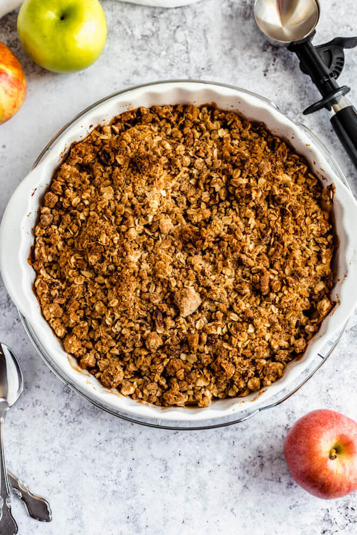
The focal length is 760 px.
So how far away from us is the silver spoon seen at 31,500 in this picture, in metres? Round it. 0.69 meters
Tell me how far into the scene the surface at 68,438 sits, measured from the camera. Use metres. Round it. 0.69 meters
Please tell me the depth of the surface at 207,179 as seen from the camera. Use metres. Round it. 0.64 meters
At what distance from the camera does the surface at 172,453 appear, in metres? Round it. 0.70 meters
So how far away from us is the surface at 290,451 in this picture, in metres? Round it. 0.67 meters
